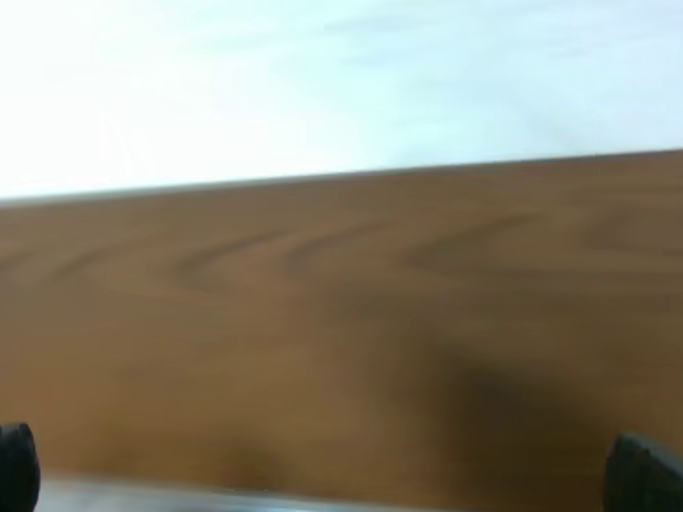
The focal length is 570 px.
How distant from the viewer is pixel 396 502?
1.104 ft

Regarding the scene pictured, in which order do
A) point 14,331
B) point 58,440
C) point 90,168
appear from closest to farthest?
1. point 58,440
2. point 14,331
3. point 90,168

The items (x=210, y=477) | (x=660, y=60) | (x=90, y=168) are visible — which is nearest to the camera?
(x=210, y=477)

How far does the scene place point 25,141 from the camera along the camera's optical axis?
1.684 feet

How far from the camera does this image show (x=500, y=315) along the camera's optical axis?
1.344 ft

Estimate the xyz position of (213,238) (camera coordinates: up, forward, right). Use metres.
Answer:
(0.015, 0.497, -0.112)

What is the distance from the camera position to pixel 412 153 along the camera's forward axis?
1.627 ft

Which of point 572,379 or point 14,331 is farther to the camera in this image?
point 14,331

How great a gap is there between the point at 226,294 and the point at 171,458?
134 mm

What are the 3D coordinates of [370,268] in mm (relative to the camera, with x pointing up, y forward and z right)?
(-10, 453, 22)

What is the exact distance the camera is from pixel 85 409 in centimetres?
40.5

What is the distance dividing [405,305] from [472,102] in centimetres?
16.8

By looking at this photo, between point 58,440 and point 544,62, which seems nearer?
point 58,440

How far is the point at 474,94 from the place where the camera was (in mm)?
447

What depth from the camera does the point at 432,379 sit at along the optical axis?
38.5 cm

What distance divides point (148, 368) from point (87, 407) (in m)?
0.05

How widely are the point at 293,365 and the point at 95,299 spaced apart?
188mm

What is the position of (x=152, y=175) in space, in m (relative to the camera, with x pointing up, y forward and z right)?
(0.076, 0.533, -0.179)

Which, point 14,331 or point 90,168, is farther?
point 90,168

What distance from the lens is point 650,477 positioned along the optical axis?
8.4 cm

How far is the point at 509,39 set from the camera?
1.347 ft

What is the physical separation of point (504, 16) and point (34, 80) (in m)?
0.37

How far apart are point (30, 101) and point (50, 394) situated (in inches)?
9.81
